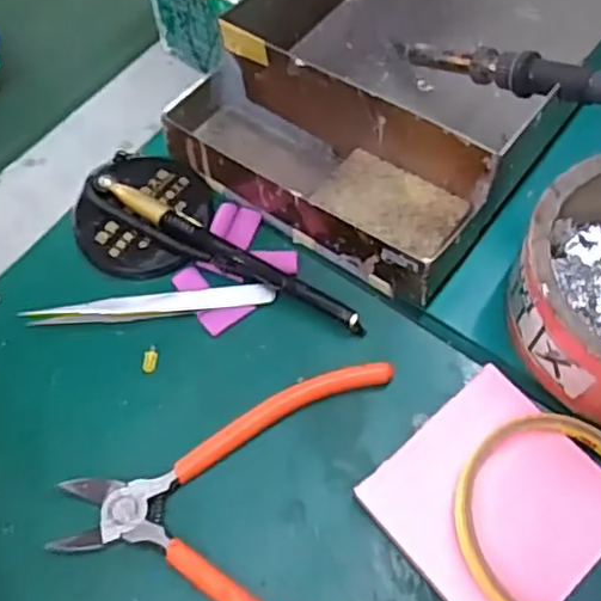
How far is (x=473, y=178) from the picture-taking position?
0.33 meters

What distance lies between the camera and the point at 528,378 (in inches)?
13.06

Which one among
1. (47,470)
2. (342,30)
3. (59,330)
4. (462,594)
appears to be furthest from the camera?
(342,30)

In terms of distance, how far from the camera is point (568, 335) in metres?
0.29

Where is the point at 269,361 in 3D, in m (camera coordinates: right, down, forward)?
(-0.014, 0.028, 0.350)

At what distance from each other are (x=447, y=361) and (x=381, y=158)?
0.345 feet

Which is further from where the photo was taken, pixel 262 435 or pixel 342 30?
pixel 342 30

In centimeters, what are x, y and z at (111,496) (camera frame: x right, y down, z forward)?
(-7.6, 8.0, 31.3)

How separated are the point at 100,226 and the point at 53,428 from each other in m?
0.10

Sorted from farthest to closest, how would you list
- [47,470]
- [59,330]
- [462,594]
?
[59,330] > [47,470] > [462,594]

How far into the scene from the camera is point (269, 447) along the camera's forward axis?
325 mm

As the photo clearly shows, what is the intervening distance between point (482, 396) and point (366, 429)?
2.12 inches

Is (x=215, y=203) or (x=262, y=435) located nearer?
(x=262, y=435)

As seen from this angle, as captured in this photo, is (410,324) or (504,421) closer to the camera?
(504,421)

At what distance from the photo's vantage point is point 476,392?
32.5 cm

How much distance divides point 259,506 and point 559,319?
0.15m

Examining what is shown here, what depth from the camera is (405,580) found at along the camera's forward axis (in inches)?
11.82

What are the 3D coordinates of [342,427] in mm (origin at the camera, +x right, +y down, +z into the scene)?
(20, 56, 330)

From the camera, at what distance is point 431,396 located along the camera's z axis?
1.097ft

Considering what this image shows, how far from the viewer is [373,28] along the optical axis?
17.13 inches

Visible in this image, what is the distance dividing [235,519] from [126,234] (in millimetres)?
150

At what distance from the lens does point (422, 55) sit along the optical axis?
1.283 ft

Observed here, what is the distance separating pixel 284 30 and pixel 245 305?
0.539ft
